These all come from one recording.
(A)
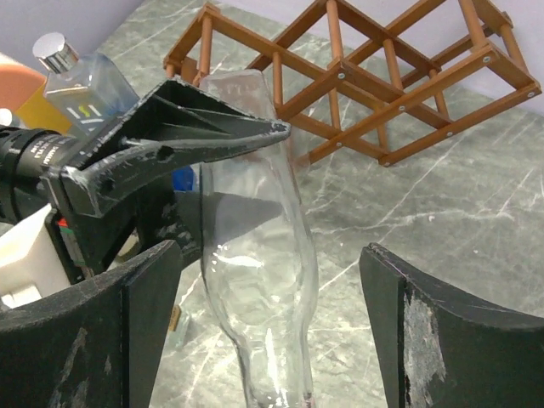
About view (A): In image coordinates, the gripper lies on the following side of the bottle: right.
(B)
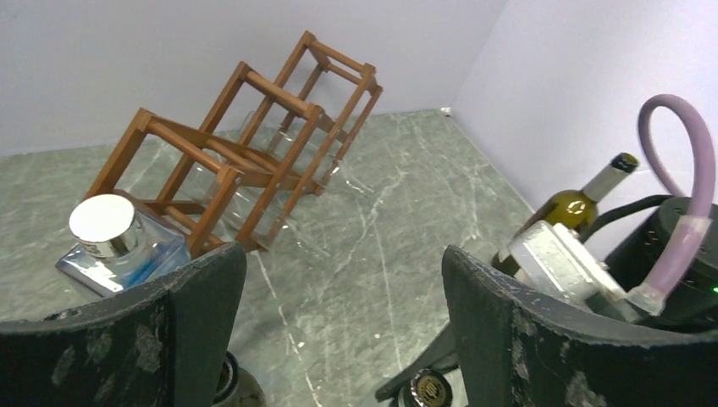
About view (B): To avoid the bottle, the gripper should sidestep right.
